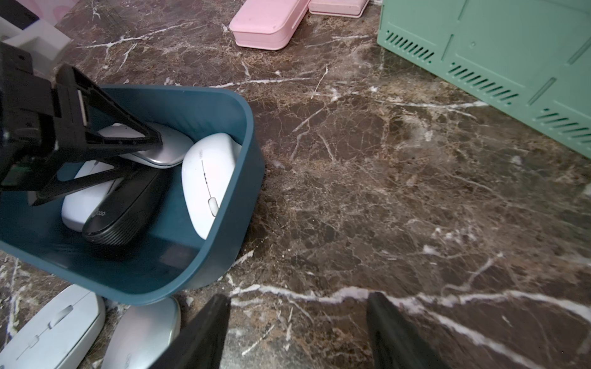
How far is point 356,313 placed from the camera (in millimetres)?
159

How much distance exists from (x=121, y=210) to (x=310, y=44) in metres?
0.289

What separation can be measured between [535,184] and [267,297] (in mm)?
231

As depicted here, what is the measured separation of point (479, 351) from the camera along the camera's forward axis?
13.7cm

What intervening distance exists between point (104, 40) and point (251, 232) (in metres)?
0.524

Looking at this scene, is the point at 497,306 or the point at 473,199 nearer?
the point at 497,306

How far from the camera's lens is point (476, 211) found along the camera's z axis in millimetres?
169

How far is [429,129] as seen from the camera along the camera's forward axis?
0.206 meters

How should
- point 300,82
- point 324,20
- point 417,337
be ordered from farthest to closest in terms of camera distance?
point 324,20 → point 300,82 → point 417,337

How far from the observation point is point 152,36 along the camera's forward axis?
395mm

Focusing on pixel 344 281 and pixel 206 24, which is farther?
pixel 206 24

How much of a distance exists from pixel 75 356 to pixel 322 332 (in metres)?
0.204

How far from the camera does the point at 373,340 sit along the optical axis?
90 mm

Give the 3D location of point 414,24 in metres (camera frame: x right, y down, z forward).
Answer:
(0.120, -0.150, 0.215)

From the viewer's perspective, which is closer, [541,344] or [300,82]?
[541,344]

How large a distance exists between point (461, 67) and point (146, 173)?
330 millimetres

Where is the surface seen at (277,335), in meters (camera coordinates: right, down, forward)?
(-0.014, 0.109, 0.163)

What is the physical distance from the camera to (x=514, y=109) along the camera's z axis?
18.9 cm

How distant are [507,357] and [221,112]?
273mm

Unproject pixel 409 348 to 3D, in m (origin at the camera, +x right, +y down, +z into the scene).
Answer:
(0.034, 0.046, 0.064)

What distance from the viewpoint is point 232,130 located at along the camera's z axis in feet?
0.711

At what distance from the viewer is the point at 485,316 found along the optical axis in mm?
144

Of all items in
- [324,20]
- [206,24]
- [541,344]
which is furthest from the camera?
[206,24]
